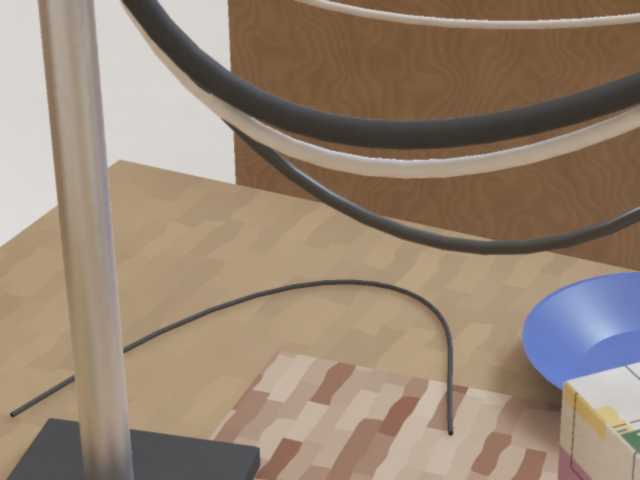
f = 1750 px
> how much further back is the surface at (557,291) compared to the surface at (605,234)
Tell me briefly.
It's 294 millimeters deeper.
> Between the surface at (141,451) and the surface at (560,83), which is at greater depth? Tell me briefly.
The more distant is the surface at (560,83).
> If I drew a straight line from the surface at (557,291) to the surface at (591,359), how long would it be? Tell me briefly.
About 50 millimeters, straight-line.
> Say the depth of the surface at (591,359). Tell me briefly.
Around 984 millimeters.
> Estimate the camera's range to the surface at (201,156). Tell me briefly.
About 2768 millimeters from the camera.
